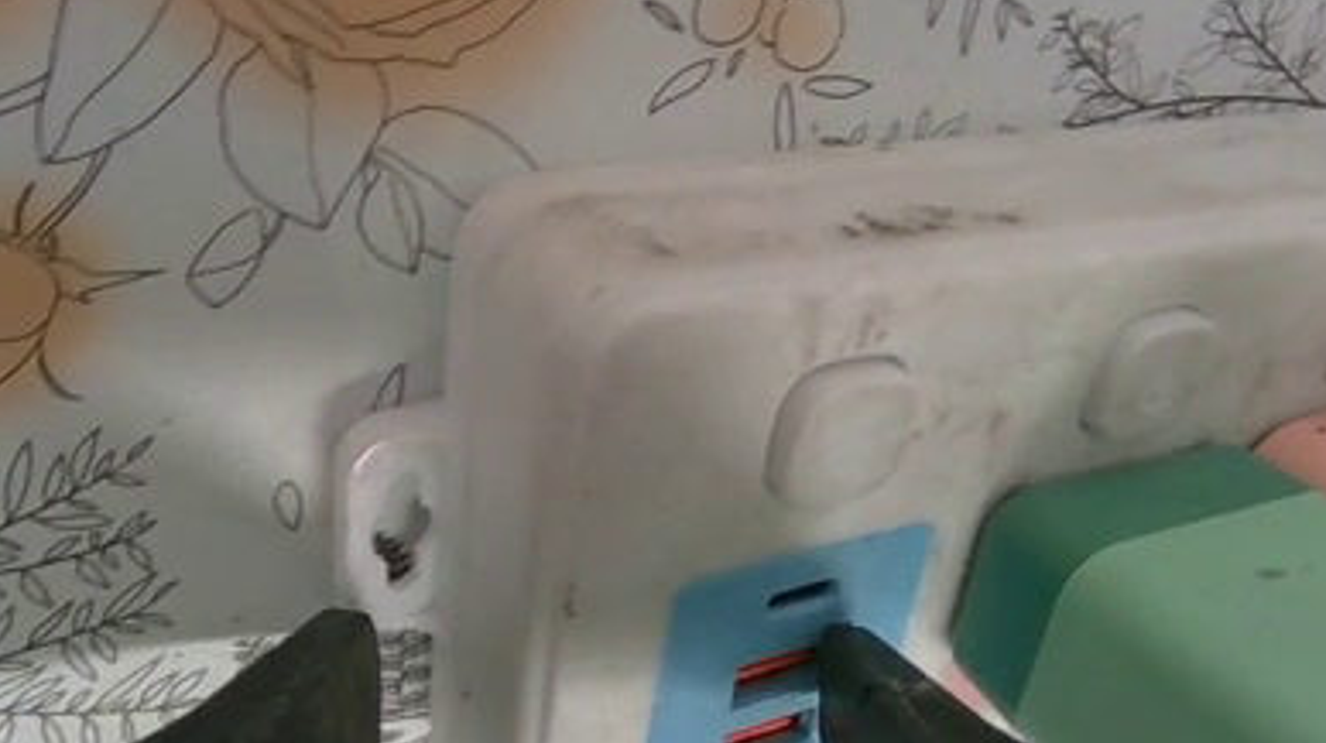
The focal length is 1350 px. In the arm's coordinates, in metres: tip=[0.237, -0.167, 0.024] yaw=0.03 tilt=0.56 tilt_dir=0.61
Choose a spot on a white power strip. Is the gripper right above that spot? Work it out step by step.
White power strip: pixel (752, 388)
Where the gripper would land: (594, 644)
Offset right in the picture ≈ 0.010 m
Offset up in the picture ≈ 0.037 m
Picture right, in the arm's axes = (cos(yaw), sin(yaw)) = (cos(0.03), sin(0.03)) = (1.000, 0.030)
Picture up, in the arm's axes = (-sin(yaw), cos(yaw)) = (-0.030, 1.000)
Move = offset right · picture right + offset up · picture up = 0.010 · (1.000, 0.030) + 0.037 · (-0.030, 1.000) = (0.009, 0.037) m
Goal = tip + move = (0.237, -0.167) + (0.009, 0.037) = (0.246, -0.130) m
Distance to move = √(0.009² + 0.037²) = 0.038 m
Lined up (within 0.02 m)? 0.038 ≥ 0.02, so no
